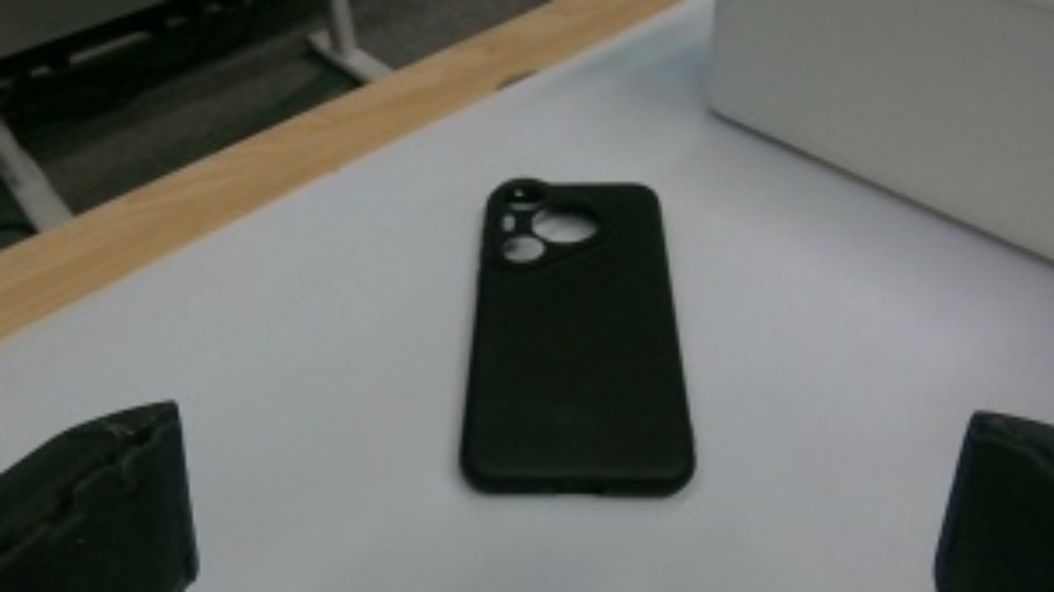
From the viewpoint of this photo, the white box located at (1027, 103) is 27.5 centimetres away.
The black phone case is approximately 7.4 centimetres in width.
